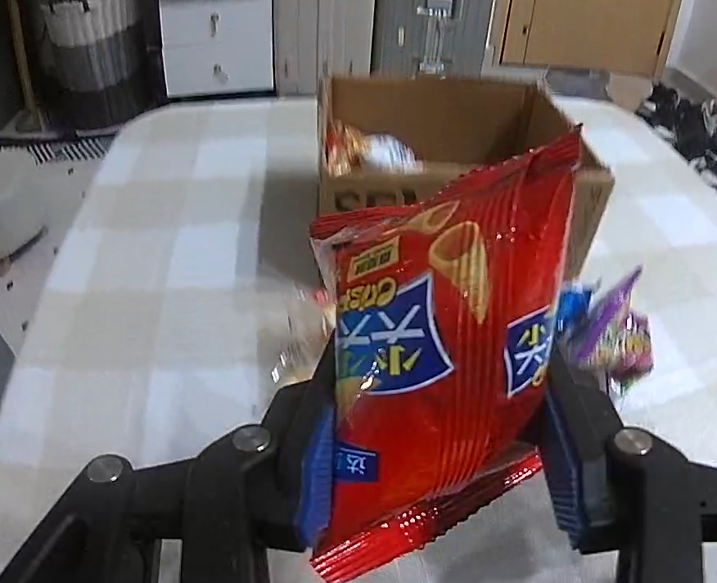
Relative to the point at <396, 328>, how far back does the point at <684, 18> sit in cm?
Answer: 214.1
Relative to the point at <19, 208>, how far back does the point at <688, 147> sit in cm?
Answer: 50.9
Relative to the point at <681, 181>, how far back does the point at <692, 34> sit in cm?
Answer: 163.9
How far does the point at <592, 221> lie from the point of view of this shot in cm?
Answer: 42.7
Please compute the straight-line distance between the point at <688, 147> and the point at <396, 328>. I need it in cm.
Answer: 215.6
